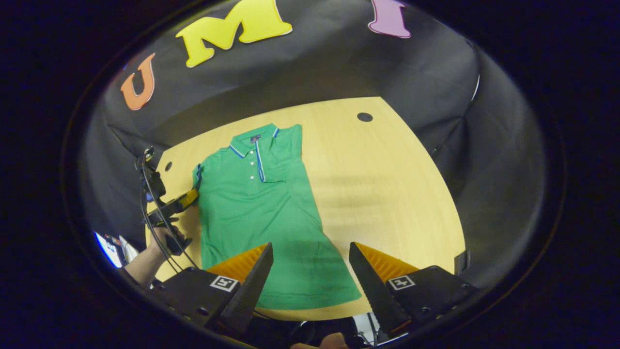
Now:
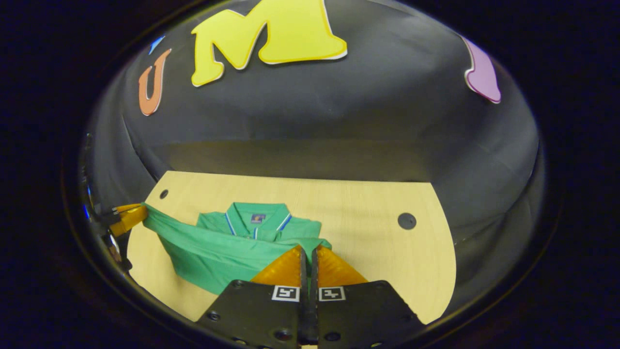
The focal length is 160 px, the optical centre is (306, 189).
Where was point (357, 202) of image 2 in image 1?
[324, 113]
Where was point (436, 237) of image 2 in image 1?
[392, 125]
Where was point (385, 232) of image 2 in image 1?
[351, 125]
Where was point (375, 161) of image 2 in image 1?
[328, 85]
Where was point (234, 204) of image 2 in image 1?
[235, 137]
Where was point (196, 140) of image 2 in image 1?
[195, 102]
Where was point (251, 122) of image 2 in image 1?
[239, 76]
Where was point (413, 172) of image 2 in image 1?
[361, 89]
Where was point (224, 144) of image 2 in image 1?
[219, 97]
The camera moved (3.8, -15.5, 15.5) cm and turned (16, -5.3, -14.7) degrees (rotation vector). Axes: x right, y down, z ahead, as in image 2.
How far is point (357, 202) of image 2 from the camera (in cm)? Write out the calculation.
Same point in image 1: (324, 113)
Lens distortion: too large to triangulate
Depth by eye ≈ 37.7 cm
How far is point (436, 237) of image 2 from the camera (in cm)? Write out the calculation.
Same point in image 1: (392, 125)
Lens distortion: too large to triangulate
Depth by eye ≈ 25.9 cm
